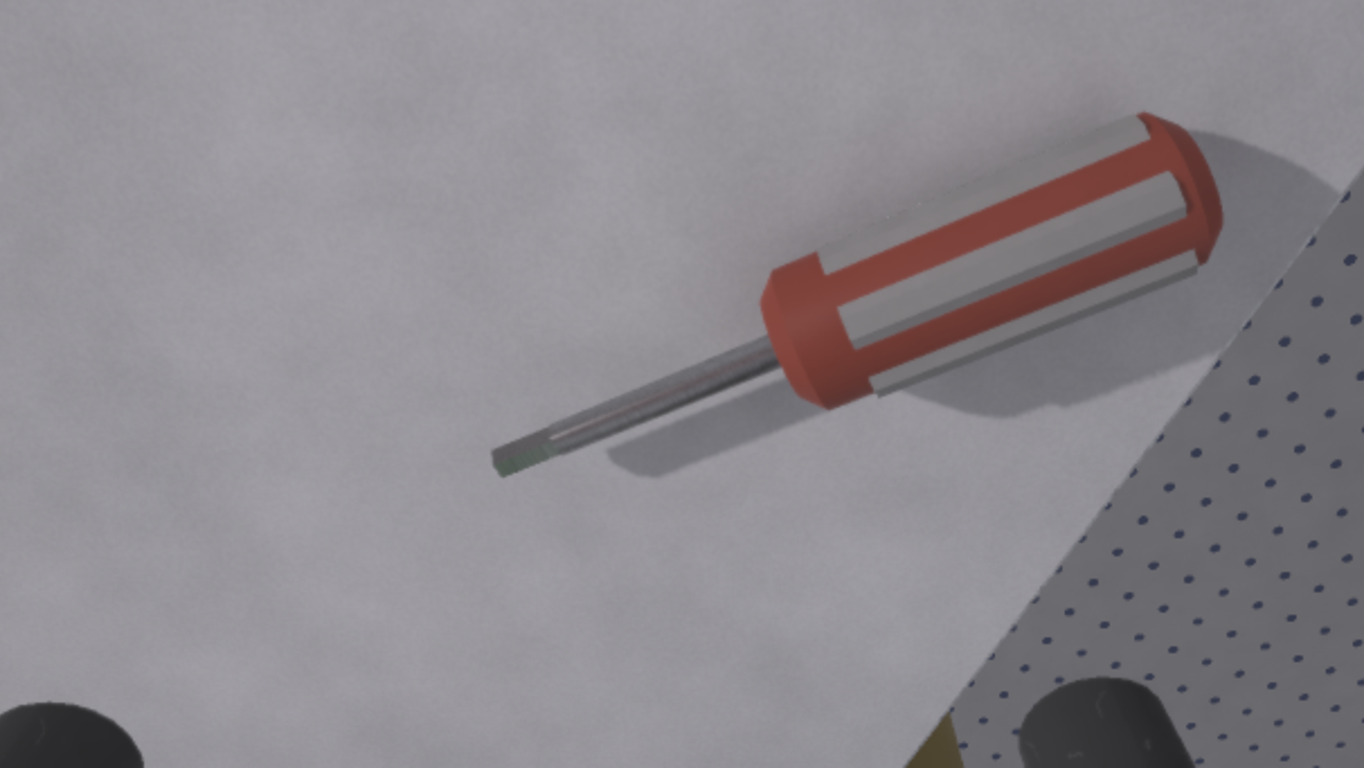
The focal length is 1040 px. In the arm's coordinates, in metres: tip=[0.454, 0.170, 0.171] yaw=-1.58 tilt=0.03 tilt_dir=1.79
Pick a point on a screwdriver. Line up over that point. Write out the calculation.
Screwdriver: pixel (950, 280)
Spot straight below the gripper: (637, 350)
Gap right in the picture ≈ 0.041 m
Gap up in the picture ≈ 0.021 m
Picture right, in the arm's axes = (cos(yaw), sin(yaw)) = (cos(-1.58), sin(-1.58)) = (-0.009, -1.000)
Picture up, in the arm's axes = (-sin(yaw), cos(yaw)) = (1.000, -0.009)
Move = gap right × picture right + gap up × picture up = 0.041 × (-0.009, -1.000) + 0.021 × (1.000, -0.009) = (0.021, -0.041) m
Target = tip + move = (0.454, 0.170) + (0.021, -0.041) = (0.475, 0.129) m
Distance to move = √(0.021² + (-0.041)²) = 0.046 m
Lined up before the move (within 0.02 m)? 0.046 ≥ 0.02, so no
